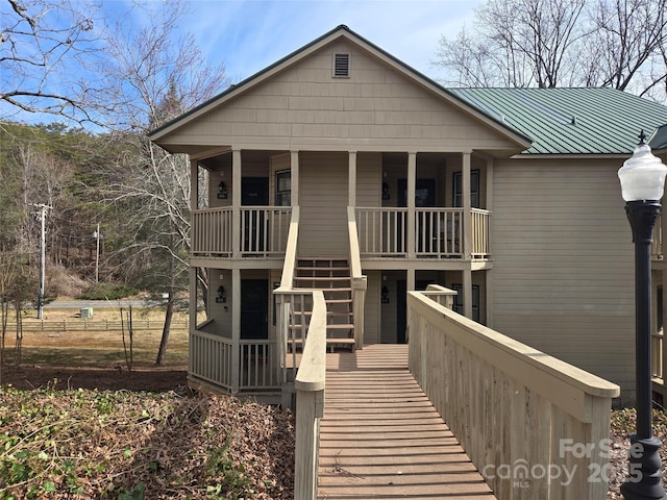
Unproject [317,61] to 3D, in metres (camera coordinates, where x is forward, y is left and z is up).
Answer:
(9.73, 0.36, 4.19)

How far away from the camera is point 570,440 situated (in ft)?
6.95

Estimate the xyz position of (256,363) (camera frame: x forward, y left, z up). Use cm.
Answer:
(878, 154, -227)

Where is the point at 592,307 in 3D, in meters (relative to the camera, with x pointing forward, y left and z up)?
(10.57, -6.27, -1.40)

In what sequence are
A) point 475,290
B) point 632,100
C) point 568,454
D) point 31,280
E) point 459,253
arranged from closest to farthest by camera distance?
point 568,454 < point 459,253 < point 475,290 < point 632,100 < point 31,280

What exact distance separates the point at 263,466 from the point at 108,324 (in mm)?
27077

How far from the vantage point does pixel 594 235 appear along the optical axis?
34.7 feet

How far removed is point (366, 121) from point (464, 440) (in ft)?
24.3

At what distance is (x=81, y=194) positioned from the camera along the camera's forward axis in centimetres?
2345

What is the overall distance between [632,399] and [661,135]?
21.2 feet

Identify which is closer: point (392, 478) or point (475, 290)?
point (392, 478)

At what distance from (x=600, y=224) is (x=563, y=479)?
1006 centimetres

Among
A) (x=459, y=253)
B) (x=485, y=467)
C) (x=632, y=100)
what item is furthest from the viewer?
(x=632, y=100)

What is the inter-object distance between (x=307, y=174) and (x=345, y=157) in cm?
102

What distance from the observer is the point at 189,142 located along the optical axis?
9.54 m

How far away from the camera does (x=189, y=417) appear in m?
5.54

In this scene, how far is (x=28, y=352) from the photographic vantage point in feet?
65.1

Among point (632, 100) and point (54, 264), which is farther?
point (54, 264)

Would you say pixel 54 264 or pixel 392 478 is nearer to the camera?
pixel 392 478

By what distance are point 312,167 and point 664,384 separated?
30.8 ft

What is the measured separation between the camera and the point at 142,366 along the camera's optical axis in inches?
720

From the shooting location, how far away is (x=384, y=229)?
11070 mm

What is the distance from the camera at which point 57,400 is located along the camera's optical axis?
6258mm
